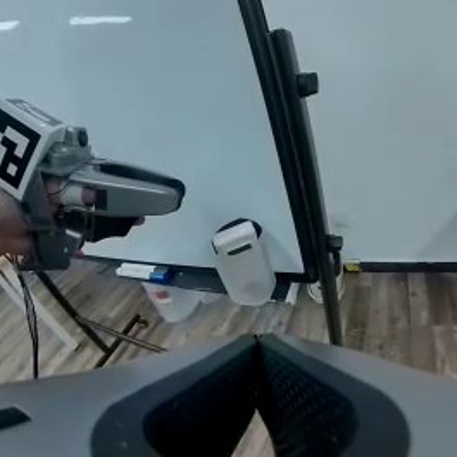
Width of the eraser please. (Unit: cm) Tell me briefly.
Roughly 6.7 centimeters.

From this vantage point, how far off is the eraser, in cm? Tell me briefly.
32.1 centimeters, roughly.

